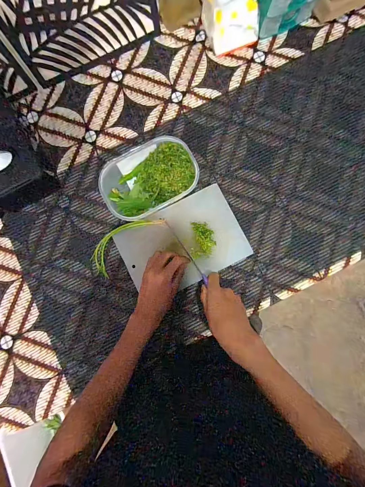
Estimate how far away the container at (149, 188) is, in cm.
52.0
